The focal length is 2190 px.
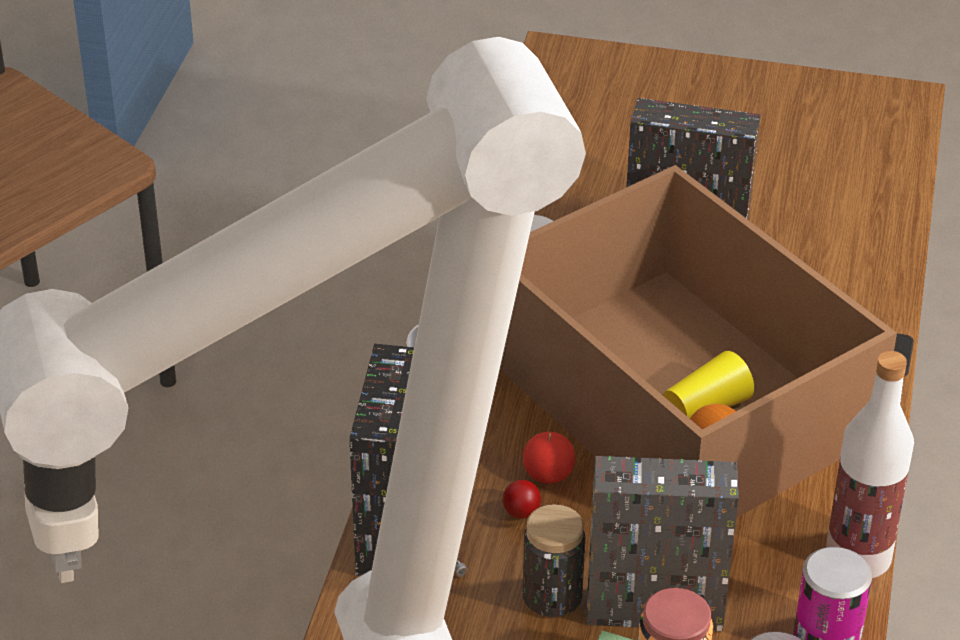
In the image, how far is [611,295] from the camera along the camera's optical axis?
2.850m

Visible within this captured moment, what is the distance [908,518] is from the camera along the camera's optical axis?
3.520m

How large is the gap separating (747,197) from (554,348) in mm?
385

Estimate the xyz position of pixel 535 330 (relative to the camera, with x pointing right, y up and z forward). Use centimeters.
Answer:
(6.7, -1.3, 263.8)

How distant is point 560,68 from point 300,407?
2.654 ft

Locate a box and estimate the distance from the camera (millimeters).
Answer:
[659,534], 2335 millimeters

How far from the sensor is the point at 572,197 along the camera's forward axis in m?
3.022

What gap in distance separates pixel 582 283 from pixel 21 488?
1.203 m

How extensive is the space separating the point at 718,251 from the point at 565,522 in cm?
53.6

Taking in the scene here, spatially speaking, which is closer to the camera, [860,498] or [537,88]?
[537,88]

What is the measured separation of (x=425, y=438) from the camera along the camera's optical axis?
6.653 ft

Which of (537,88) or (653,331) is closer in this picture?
(537,88)

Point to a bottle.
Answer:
[873, 471]

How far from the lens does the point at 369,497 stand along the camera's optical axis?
2.403 metres

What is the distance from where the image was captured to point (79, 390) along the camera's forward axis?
184.6 cm

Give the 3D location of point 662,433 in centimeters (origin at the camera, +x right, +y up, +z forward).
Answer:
(20.7, -12.9, 248.6)

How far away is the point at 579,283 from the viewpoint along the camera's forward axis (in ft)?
9.168

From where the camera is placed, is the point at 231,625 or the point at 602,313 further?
the point at 231,625

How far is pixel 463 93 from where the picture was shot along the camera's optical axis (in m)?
1.828
